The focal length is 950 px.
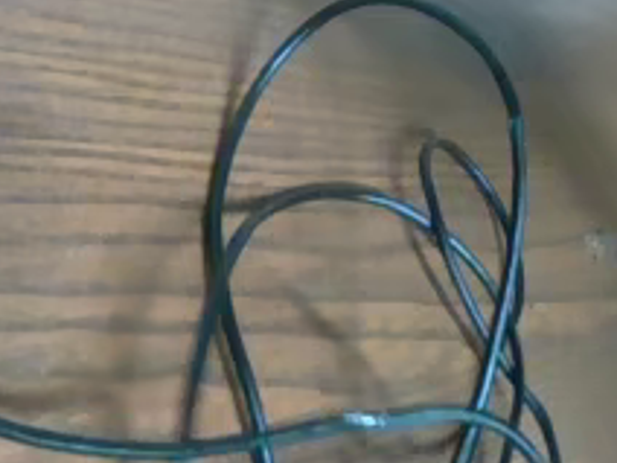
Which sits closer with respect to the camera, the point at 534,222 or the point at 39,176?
the point at 39,176

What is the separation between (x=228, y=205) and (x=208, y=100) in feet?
0.123

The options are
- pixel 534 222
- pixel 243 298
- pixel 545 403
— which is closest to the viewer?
pixel 243 298

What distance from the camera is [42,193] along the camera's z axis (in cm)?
28.2

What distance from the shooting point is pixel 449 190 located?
0.420 metres

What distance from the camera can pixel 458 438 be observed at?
0.375 metres

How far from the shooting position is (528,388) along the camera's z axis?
0.418m

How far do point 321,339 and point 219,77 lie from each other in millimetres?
99

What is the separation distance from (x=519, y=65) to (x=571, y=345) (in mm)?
151

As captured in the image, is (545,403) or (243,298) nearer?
(243,298)

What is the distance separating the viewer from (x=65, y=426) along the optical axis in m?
0.267

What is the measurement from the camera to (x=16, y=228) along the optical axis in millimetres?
274

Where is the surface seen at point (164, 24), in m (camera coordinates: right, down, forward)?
(-0.047, -0.070, 0.331)

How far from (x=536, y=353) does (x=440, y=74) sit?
0.453 ft

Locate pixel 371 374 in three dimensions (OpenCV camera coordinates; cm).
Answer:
(2.4, 5.3, 35.1)

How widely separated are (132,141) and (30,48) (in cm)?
3.9

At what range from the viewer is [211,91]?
337mm

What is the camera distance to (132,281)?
0.293 m

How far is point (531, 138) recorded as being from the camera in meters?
0.483

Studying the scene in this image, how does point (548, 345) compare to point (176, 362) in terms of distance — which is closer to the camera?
point (176, 362)

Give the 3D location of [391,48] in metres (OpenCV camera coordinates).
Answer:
(0.038, -0.081, 0.418)

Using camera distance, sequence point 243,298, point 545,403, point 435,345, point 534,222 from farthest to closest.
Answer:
point 534,222 → point 545,403 → point 435,345 → point 243,298

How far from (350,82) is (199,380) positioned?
0.149 metres
